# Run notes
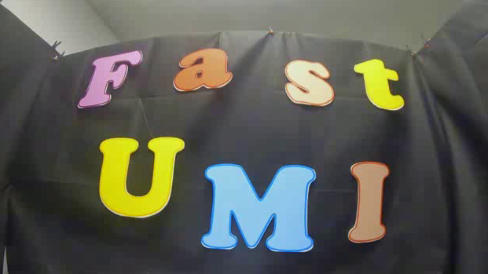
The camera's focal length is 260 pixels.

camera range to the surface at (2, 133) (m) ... 0.697
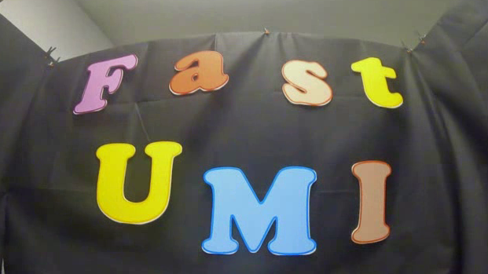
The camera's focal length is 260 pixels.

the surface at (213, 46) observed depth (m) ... 1.006
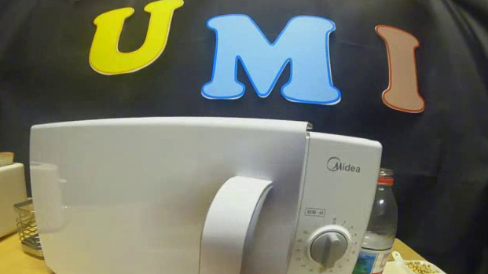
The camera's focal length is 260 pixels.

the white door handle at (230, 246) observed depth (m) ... 0.098
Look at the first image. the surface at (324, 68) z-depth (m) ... 0.940
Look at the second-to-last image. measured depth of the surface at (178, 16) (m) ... 2.028
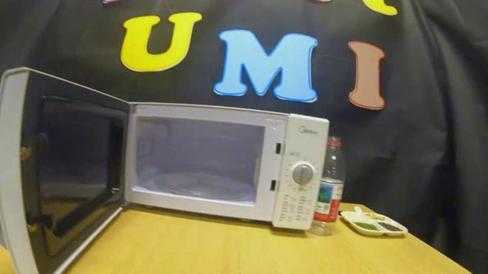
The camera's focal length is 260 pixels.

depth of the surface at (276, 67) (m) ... 0.825
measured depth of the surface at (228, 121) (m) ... 0.480
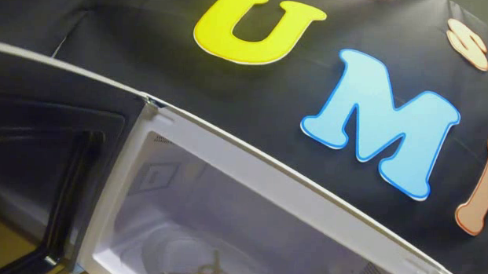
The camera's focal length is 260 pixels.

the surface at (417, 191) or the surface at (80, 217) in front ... surface at (80, 217)
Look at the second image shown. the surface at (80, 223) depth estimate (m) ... 0.664
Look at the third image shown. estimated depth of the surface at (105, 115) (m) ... 0.633
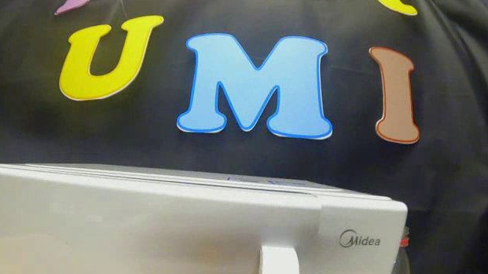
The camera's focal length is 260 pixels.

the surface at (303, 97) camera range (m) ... 0.542
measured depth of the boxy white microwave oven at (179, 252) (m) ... 0.130
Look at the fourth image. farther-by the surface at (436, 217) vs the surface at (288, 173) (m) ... 0.268
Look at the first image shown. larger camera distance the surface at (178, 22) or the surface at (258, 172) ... surface at (178, 22)
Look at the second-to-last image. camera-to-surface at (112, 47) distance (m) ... 0.649
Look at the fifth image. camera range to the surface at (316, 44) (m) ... 0.567
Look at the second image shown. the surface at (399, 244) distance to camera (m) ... 0.645
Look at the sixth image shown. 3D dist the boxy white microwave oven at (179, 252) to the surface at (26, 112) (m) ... 0.732
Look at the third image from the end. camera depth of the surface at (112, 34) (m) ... 0.860
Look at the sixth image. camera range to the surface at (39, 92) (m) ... 0.556
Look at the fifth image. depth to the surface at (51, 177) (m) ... 0.158
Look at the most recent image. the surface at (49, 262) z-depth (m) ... 0.125
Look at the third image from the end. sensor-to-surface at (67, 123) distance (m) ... 0.251
